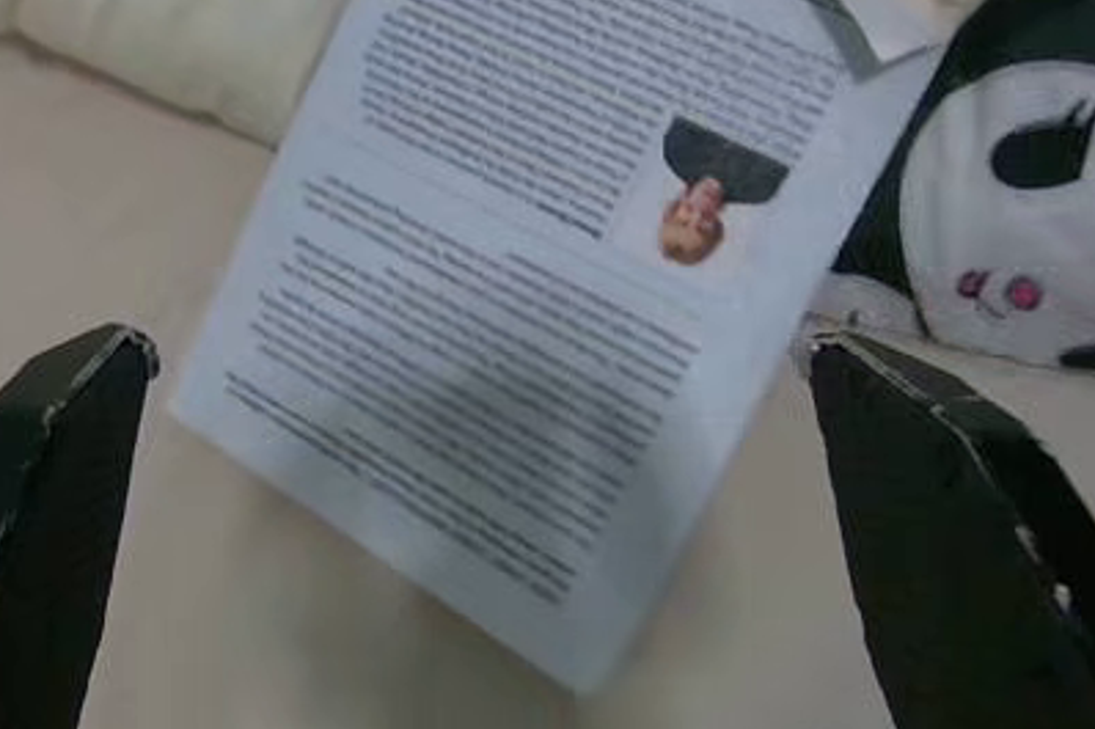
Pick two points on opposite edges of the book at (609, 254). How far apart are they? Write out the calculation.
Real size ≈ 14.2 cm
Endpoints: (307, 98), (786, 346)
Size in pixels = √((786 - 307)² + (346 - 98)²) = 539 px
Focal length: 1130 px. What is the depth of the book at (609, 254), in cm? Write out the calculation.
Distance from the camera = focal length · real size / size in pixels = 1130 · 14.2 / 539 = 29.8 cm
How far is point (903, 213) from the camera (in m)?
0.280
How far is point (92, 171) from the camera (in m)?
0.362
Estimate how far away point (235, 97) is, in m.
0.335
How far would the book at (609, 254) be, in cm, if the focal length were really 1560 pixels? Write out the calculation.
Distance from the camera = focal length · real size / size in pixels = 1560 · 14.2 / 539 = 41.1 cm
